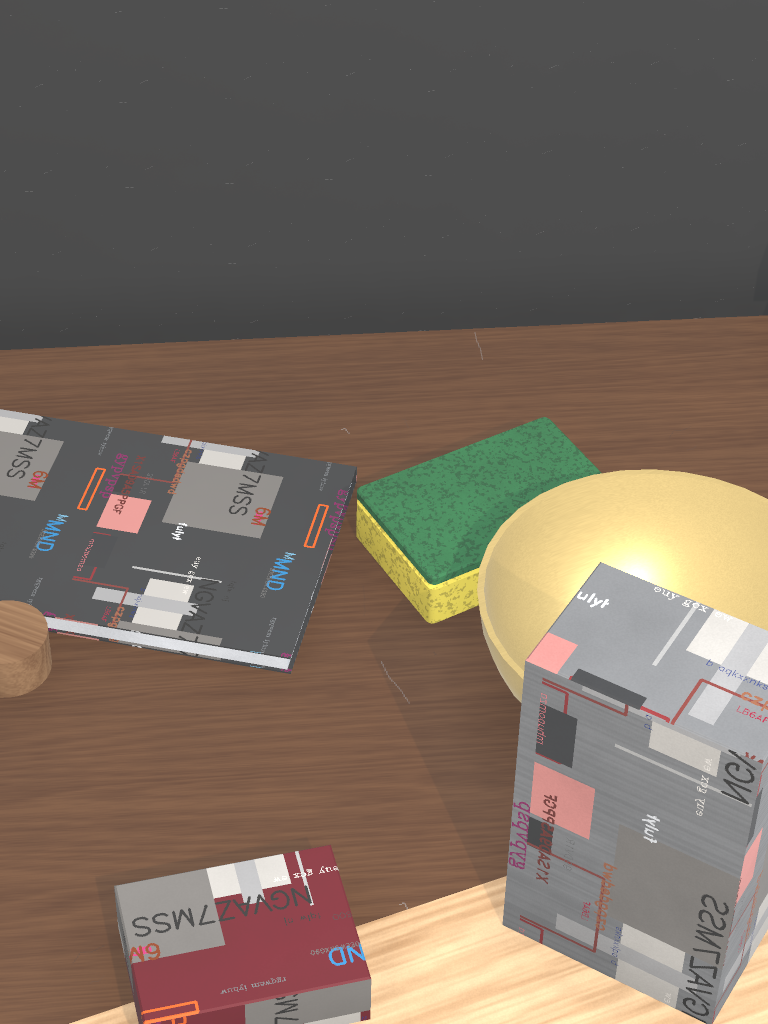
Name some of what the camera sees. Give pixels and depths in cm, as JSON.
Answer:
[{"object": "box", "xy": [245, 944], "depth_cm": 90.9}]

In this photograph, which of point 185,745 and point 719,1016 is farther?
point 185,745

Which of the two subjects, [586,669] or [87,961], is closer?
[586,669]

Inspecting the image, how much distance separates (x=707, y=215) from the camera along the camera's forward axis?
1237 millimetres

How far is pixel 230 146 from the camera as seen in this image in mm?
1178

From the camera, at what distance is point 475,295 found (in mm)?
1259

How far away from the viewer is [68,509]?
44.00 inches

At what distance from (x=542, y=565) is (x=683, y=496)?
0.073 meters

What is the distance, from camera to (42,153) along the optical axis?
1.170 meters

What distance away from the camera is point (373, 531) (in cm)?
109.9

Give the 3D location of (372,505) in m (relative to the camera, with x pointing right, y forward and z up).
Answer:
(-0.005, 1.092, 0.003)

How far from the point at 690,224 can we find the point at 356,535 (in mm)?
271

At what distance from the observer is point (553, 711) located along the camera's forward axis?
853 mm

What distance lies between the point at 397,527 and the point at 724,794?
0.292 m

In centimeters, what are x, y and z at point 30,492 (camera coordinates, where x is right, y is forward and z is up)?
(-17.2, 112.6, 0.9)

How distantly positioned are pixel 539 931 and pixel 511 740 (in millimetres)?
112

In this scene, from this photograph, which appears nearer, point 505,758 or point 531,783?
point 531,783

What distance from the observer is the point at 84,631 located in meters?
1.069
